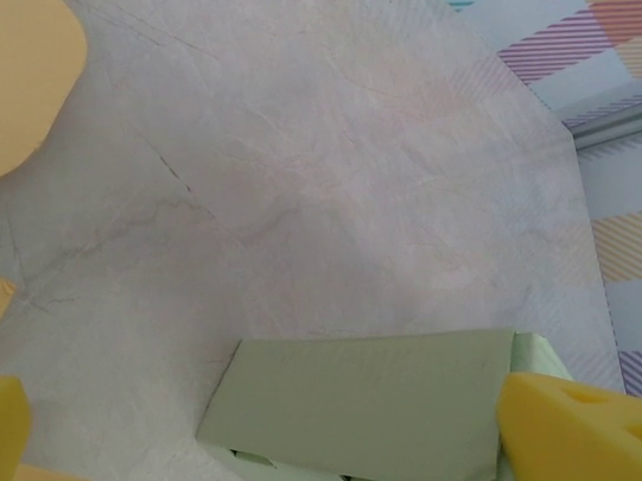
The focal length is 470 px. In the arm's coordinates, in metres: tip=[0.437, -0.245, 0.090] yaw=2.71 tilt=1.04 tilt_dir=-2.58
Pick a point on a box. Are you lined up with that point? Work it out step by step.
Box: at (370, 397)
Spot straight below the gripper: (103, 400)
Gap right in the picture ~ 0.043 m
Gap up in the picture ~ 0.001 m
Picture right, in the arm's axes = (cos(yaw), sin(yaw)) = (cos(2.71), sin(2.71)) = (-0.908, 0.418)
Picture up, in the arm's axes = (-sin(yaw), cos(yaw)) = (-0.418, -0.908)
Move = gap right * picture right + gap up * picture up = 0.043 * (-0.908, 0.418) + 0.001 * (-0.418, -0.908) = (-0.039, 0.017) m
Target = tip + move = (0.437, -0.245) + (-0.039, 0.017) = (0.398, -0.228) m
Length of the move = sqrt((-0.039)**2 + 0.017**2) = 0.043 m
Lined up (within 0.02 m)? 0.043 >= 0.02, so no
